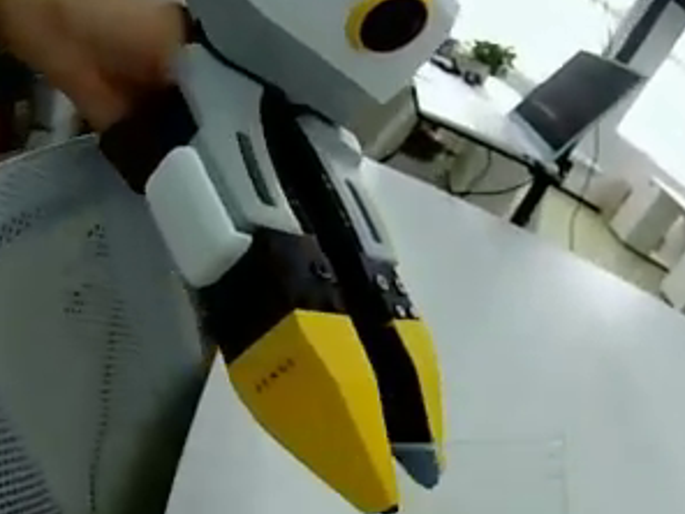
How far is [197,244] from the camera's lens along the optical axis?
10.7 cm

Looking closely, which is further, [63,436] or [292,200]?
[63,436]

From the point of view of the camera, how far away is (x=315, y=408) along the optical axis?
0.10 meters

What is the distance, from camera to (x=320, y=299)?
113 mm

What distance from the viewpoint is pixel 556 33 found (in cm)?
400.7

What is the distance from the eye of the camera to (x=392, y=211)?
0.63 m

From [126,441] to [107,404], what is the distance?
26 millimetres

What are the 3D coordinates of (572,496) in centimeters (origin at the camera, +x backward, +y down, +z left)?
(-31.5, 18.4, -17.4)

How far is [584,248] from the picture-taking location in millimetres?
3460

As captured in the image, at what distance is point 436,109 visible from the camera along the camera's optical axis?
0.80 meters

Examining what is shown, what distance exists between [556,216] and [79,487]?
13.567ft

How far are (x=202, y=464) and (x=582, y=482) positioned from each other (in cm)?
29.5

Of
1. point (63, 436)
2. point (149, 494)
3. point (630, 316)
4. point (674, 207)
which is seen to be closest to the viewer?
point (63, 436)

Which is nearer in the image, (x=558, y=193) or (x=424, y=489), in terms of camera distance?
(x=424, y=489)

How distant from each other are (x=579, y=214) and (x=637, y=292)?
393.6 centimetres

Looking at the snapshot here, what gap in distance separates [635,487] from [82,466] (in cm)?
43.2

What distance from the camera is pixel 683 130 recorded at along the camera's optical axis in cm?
407.0

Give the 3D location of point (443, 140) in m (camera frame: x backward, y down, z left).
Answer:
(-3.581, -0.894, -0.714)

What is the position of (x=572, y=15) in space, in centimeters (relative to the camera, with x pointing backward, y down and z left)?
(-391.1, -242.3, -196.4)

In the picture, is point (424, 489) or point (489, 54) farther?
point (489, 54)

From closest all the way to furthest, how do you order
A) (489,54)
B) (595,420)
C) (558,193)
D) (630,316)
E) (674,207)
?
(595,420), (630,316), (489,54), (674,207), (558,193)

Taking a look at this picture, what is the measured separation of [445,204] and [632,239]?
13.605ft

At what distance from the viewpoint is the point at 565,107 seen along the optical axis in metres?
0.85
